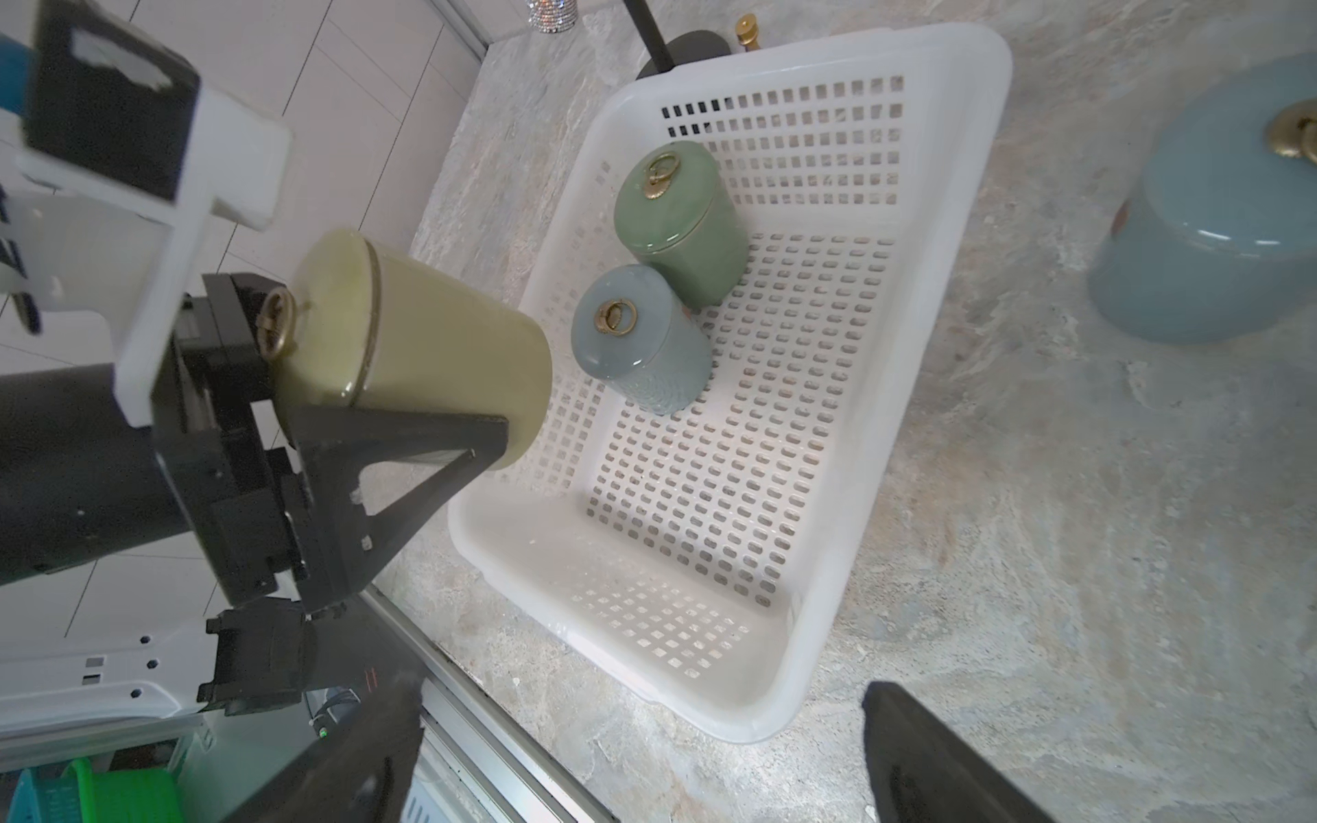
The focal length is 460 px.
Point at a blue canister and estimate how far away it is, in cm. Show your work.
Position in the image: (642, 347)
Endpoints: (593, 284), (684, 406)
Size in the image = √((684 − 593)² + (406 − 284)²) = 152 px
Real size ≈ 11.1 cm
Distance = focal length × real size / size in the image = 460 × 11.1 / 152 = 33.6 cm
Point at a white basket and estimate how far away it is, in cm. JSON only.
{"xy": [669, 535], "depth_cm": 36.6}
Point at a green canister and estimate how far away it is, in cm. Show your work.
Position in the image: (679, 227)
Endpoints: (634, 167), (741, 274)
Size in the image = √((741 − 634)² + (274 − 167)²) = 151 px
Real size ≈ 11.0 cm
Distance = focal length × real size / size in the image = 460 × 11.0 / 151 = 33.5 cm
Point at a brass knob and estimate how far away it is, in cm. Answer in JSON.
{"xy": [748, 27], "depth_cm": 38.4}
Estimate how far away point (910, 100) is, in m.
0.255
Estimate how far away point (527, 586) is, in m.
0.296
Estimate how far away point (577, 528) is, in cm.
40.2
